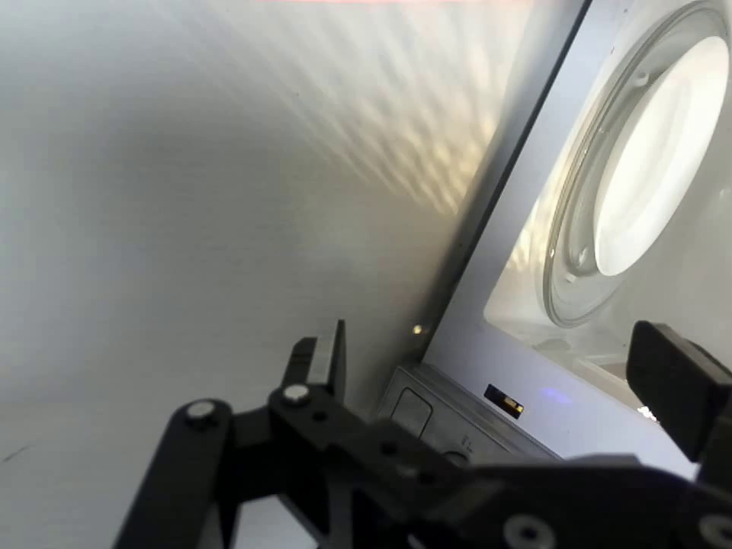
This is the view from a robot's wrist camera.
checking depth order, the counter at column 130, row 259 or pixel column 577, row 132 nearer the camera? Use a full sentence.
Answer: Depth-wise, of the counter at column 130, row 259 and pixel column 577, row 132, the nearer is the counter at column 130, row 259.
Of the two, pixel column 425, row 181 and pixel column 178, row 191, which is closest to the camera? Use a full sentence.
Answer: Of pixel column 425, row 181 and pixel column 178, row 191, the camera is closer to pixel column 178, row 191.
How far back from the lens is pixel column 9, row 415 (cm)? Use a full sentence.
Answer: The distance between the lens and pixel column 9, row 415 is 21.3 cm.
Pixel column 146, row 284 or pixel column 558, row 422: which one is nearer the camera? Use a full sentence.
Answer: Pixel column 146, row 284 and pixel column 558, row 422 differ in depth, and the closer of them is pixel column 146, row 284.
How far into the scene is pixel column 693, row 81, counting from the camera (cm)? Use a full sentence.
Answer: In camera coordinates, pixel column 693, row 81 has a depth of 39.0 cm.
